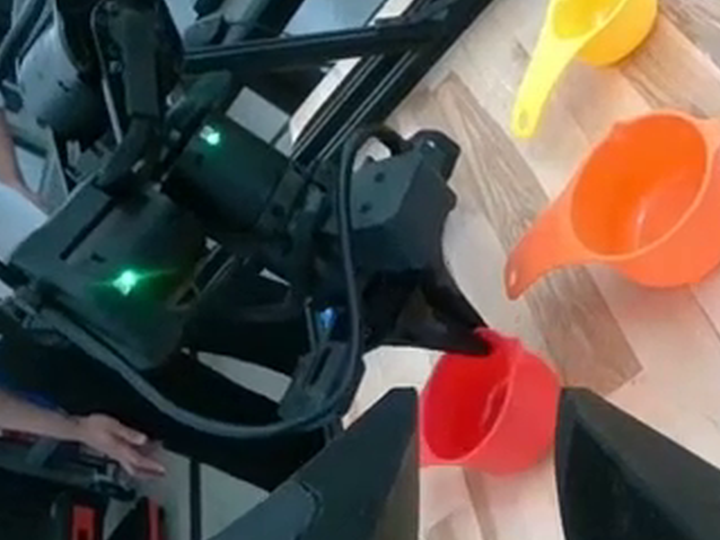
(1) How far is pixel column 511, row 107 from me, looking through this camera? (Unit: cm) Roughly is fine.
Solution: 57 cm
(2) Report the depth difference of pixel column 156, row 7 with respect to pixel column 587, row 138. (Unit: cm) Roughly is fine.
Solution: -15 cm
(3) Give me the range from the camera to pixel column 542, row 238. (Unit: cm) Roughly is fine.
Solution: 41 cm
